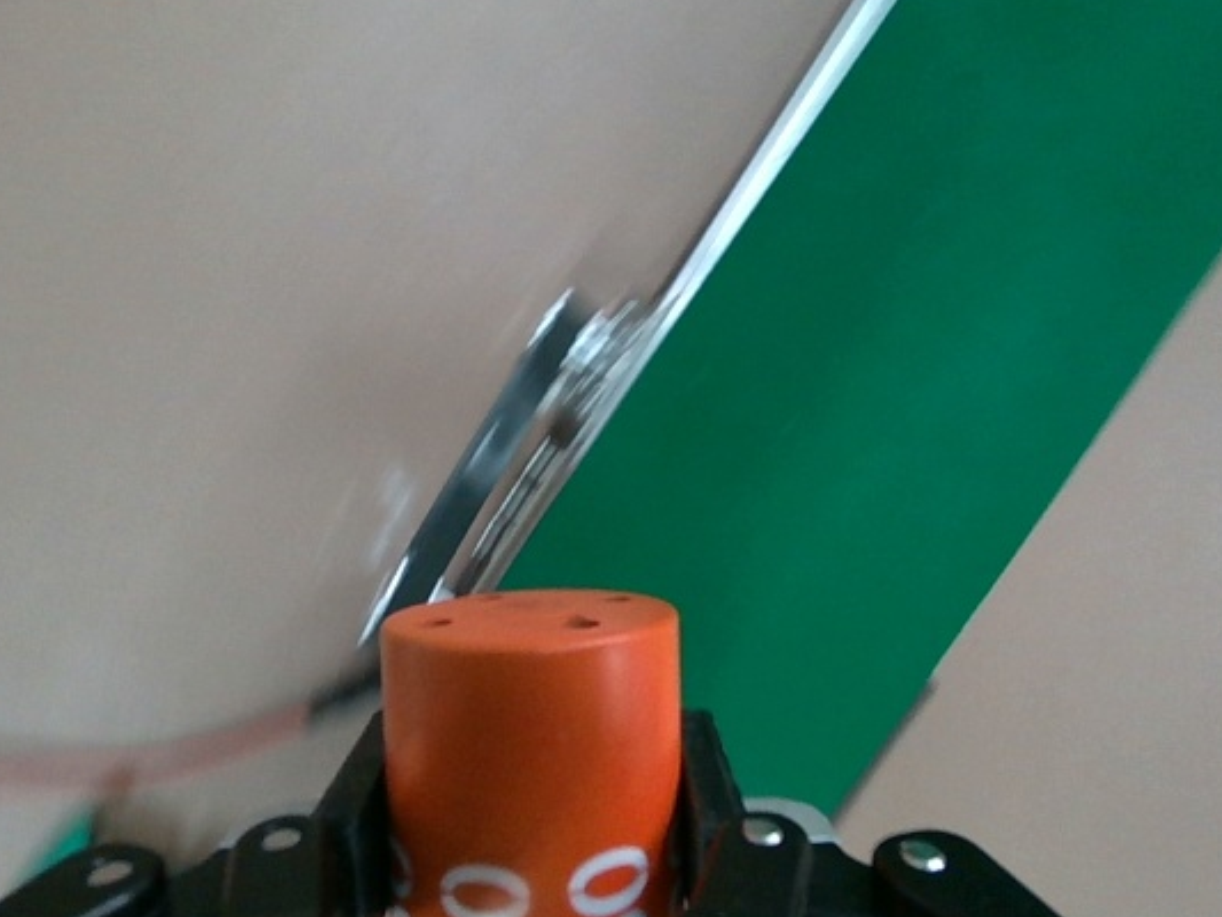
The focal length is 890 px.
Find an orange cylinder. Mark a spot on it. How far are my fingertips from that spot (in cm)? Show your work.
Where the fingertips would meet: pixel (545, 756), depth ~ 16.4 cm
Orange cylinder: pixel (530, 743), depth ~ 11.1 cm
Forward = object depth - fingertip depth = 11.1 - 16.4 = -5.3 cm
Right of the fingertips ~ 0.2 cm
Down from the fingertips ~ -2.2 cm
Straight-line distance = sqrt(forward**2 + right**2 + down**2) = sqrt((-5.3)**2 + 0.2**2 + (-2.2)**2) = 5.7 cm
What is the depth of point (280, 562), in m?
0.33
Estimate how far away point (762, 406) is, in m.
0.28
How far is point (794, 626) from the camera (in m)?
0.29
